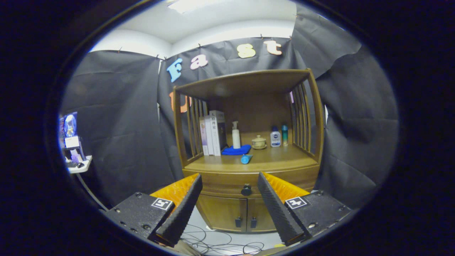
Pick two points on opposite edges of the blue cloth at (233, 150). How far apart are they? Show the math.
Actual size ≈ 15.4 cm
Edges: (222, 152), (250, 149)
Apparent size = √((250 − 222)² + (152 − 149)²) = 28 px
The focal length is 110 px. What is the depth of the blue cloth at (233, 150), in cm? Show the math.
Distance from the camera = focal length × actual size / apparent size = 110 × 15.4 / 28 = 60.5 cm
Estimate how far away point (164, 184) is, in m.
0.930
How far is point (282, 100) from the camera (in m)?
0.640
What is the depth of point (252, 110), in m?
0.694
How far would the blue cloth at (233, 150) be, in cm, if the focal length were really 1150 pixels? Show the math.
Distance from the camera = focal length × actual size / apparent size = 1150 × 15.4 / 28 = 632.5 cm
